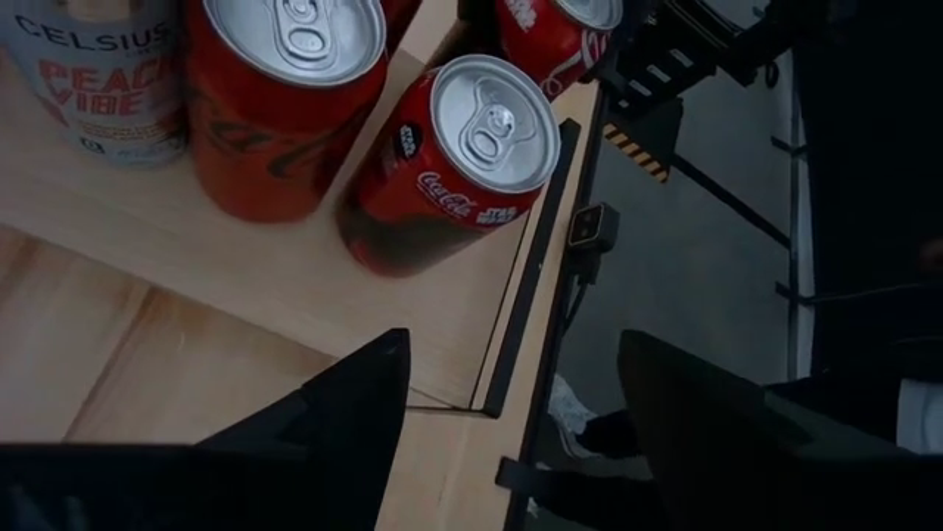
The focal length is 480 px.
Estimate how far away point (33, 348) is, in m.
0.297
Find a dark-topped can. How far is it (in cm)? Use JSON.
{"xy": [554, 30], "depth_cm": 18.9}
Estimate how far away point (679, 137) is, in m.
2.118
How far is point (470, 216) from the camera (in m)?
0.175
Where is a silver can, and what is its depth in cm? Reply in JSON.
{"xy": [93, 46], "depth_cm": 13.8}
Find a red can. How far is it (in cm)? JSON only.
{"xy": [460, 162], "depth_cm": 16.2}
